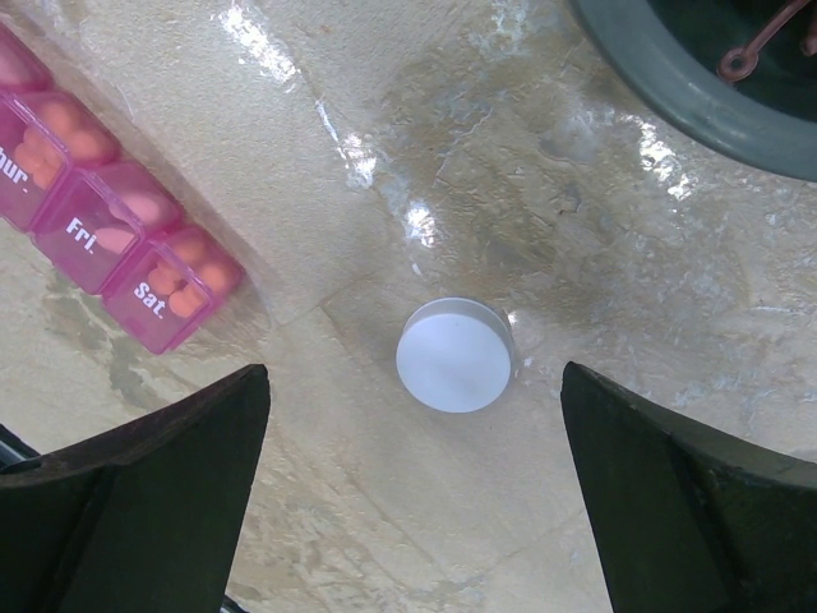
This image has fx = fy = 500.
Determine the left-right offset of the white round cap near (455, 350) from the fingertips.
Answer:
Looks like 1.3 cm to the right.
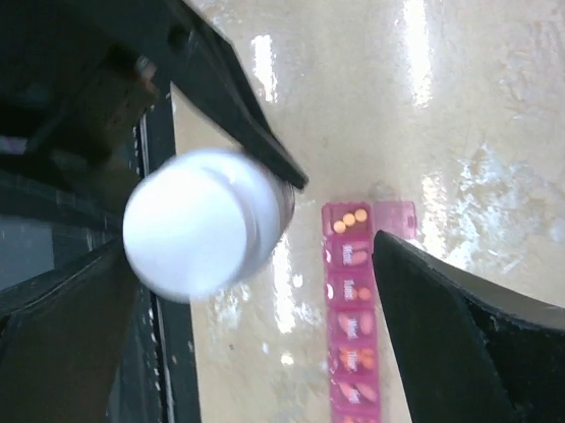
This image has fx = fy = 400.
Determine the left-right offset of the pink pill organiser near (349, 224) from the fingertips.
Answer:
Looks like 7.4 cm to the right.
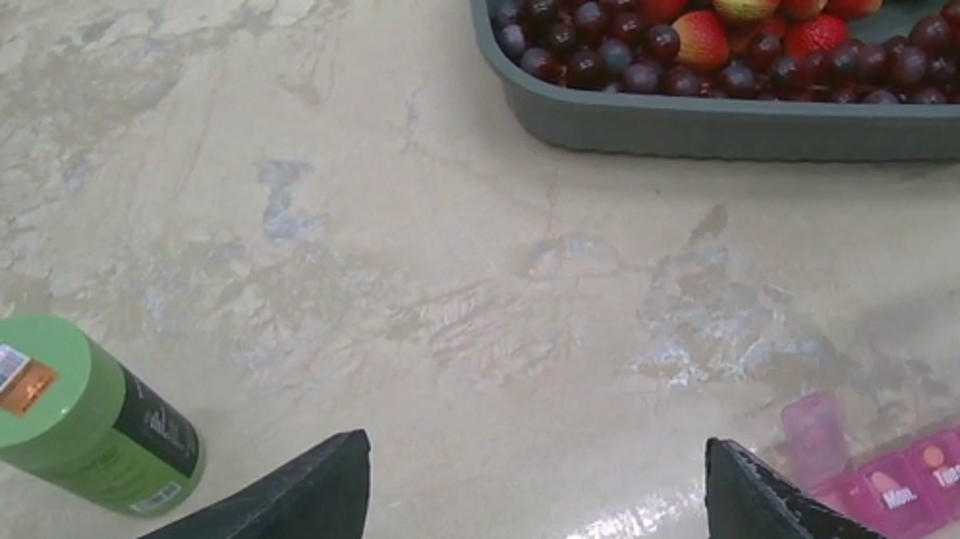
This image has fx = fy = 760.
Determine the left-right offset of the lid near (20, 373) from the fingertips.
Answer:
Looks like 18.2 cm to the left.
